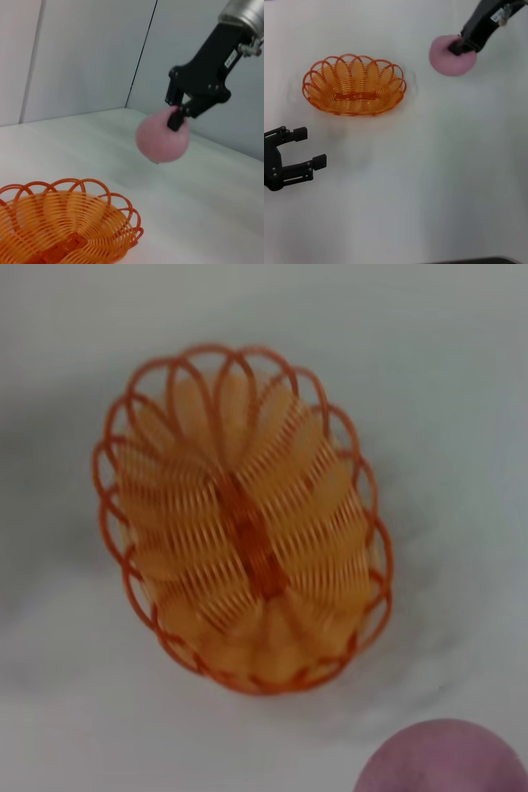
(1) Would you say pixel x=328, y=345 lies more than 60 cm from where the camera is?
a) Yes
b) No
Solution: b
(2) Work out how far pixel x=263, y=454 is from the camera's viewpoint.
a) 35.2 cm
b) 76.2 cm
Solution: a
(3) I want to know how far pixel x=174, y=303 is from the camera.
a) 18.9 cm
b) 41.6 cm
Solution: b
